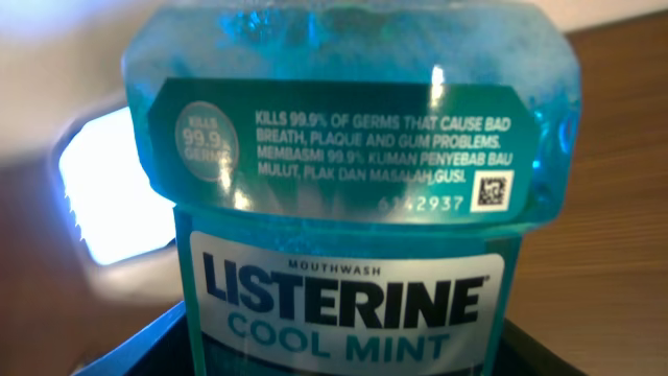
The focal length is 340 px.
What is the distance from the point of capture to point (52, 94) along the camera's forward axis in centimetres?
27.7

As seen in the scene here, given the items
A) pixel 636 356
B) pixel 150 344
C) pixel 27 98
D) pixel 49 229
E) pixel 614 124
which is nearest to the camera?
pixel 150 344

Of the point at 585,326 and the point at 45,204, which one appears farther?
the point at 45,204

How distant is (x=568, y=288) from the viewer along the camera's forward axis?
0.187m

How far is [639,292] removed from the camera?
178 millimetres

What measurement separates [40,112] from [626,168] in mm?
439

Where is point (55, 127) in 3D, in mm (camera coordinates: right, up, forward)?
(-259, 55, 315)

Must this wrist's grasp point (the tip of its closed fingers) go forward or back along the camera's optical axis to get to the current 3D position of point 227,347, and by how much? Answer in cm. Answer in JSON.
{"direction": "back", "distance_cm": 3.5}

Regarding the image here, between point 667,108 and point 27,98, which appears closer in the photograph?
point 667,108

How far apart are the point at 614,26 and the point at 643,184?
101 mm

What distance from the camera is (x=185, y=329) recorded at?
70 millimetres

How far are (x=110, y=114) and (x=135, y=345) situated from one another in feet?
0.990

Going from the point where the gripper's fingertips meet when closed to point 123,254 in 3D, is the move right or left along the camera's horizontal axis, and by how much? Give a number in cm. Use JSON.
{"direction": "left", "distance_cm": 17.0}

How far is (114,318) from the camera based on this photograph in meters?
0.267

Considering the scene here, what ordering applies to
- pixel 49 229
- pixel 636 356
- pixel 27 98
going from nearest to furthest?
1. pixel 636 356
2. pixel 27 98
3. pixel 49 229

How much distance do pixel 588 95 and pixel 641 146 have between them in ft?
0.134

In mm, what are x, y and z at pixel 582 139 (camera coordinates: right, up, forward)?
(151, 28, 201)

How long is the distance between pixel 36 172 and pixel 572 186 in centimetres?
45.0

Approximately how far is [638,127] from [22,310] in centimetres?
48.1

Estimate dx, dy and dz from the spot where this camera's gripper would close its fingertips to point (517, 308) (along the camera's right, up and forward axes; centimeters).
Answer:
(10.7, -3.5, 9.7)

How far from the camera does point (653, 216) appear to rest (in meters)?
0.183

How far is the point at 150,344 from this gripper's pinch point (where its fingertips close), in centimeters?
4.6

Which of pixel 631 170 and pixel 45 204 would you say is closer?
pixel 631 170

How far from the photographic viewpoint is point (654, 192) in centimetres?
18.6

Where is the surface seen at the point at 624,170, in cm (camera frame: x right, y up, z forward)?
(16.8, 0.9, 19.2)

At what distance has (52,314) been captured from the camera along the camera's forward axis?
28.5 cm

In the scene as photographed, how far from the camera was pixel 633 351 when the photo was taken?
17.4cm
